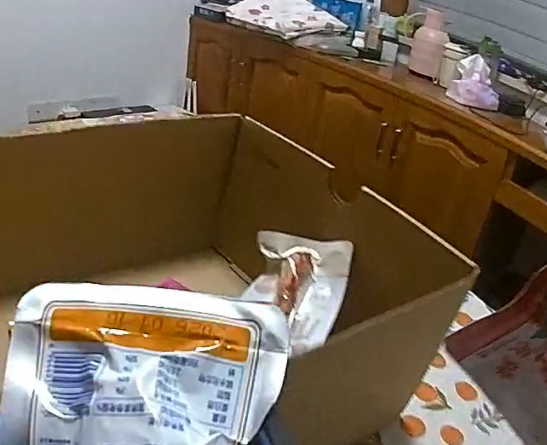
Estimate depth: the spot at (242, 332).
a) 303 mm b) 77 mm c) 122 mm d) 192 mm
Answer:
c)
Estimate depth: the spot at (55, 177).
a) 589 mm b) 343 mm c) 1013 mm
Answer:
b)
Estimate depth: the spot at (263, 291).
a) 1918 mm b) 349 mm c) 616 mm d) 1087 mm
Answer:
b)
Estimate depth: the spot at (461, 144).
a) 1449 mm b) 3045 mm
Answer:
a)
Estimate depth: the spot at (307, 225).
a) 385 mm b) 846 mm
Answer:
a)
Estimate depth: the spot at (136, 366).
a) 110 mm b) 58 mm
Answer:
a)
